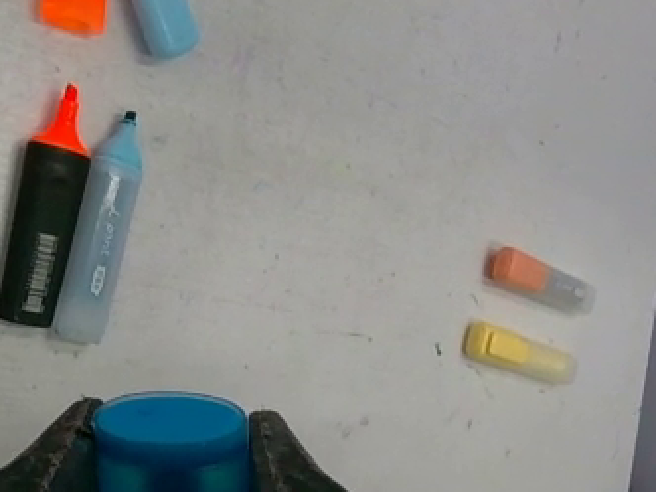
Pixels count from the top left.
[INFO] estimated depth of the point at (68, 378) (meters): 0.33
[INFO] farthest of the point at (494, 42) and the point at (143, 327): point at (494, 42)
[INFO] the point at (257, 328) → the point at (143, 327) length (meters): 0.07
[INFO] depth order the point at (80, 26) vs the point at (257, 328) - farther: point at (257, 328)
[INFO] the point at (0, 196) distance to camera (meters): 0.30
